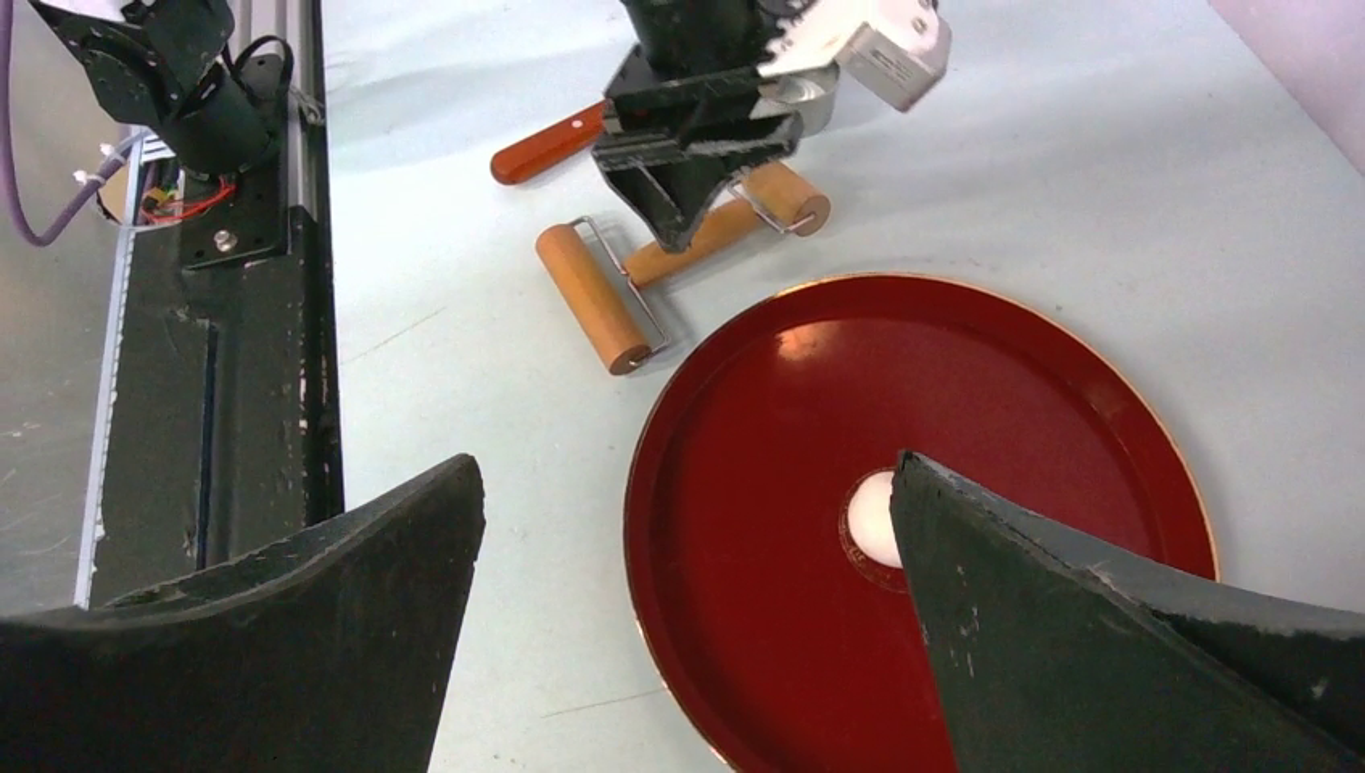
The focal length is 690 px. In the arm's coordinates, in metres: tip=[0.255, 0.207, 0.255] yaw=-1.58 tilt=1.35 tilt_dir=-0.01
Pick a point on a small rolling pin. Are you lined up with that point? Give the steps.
Small rolling pin: pixel (779, 189)
Going straight down, the gripper lands at: (690, 627)
Error right in the picture ~ 0.058 m
Error up in the picture ~ 0.270 m
Picture right, in the arm's axes = (cos(yaw), sin(yaw)) = (cos(-1.58), sin(-1.58)) = (-0.009, -1.000)
Picture up, in the arm's axes = (-sin(yaw), cos(yaw)) = (1.000, -0.009)
Move = error right * picture right + error up * picture up = 0.058 * (-0.009, -1.000) + 0.270 * (1.000, -0.009) = (0.269, -0.060) m
New position = tip + move = (0.255, 0.207) + (0.269, -0.060) = (0.524, 0.147) m
Length of the move = sqrt(0.269**2 + (-0.060)**2) = 0.276 m
Lined up (within 0.02 m)? 0.276 >= 0.02, so no
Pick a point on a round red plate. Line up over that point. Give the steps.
Round red plate: pixel (870, 366)
Going straight down, the gripper lands at: (690, 627)
Error right in the picture ~ 0.109 m
Error up in the picture ~ 0.151 m
Picture right, in the arm's axes = (cos(yaw), sin(yaw)) = (cos(-1.58), sin(-1.58)) = (-0.009, -1.000)
Picture up, in the arm's axes = (-sin(yaw), cos(yaw)) = (1.000, -0.009)
Move = error right * picture right + error up * picture up = 0.109 * (-0.009, -1.000) + 0.151 * (1.000, -0.009) = (0.150, -0.110) m
New position = tip + move = (0.255, 0.207) + (0.150, -0.110) = (0.405, 0.097) m
Length of the move = sqrt(0.150**2 + (-0.110)**2) = 0.186 m
Lined up already (within 0.02 m)? 0.186 >= 0.02, so no
